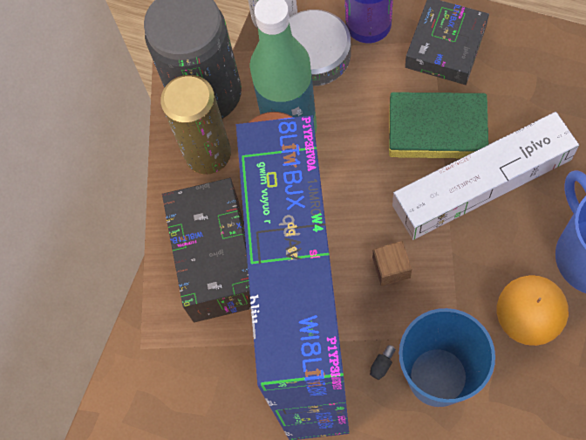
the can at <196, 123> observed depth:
89 cm
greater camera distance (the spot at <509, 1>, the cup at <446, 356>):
The spot at <509, 1>
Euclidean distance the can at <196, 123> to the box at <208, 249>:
13 cm
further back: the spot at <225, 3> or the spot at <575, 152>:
The spot at <225, 3>
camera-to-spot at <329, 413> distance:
76 cm
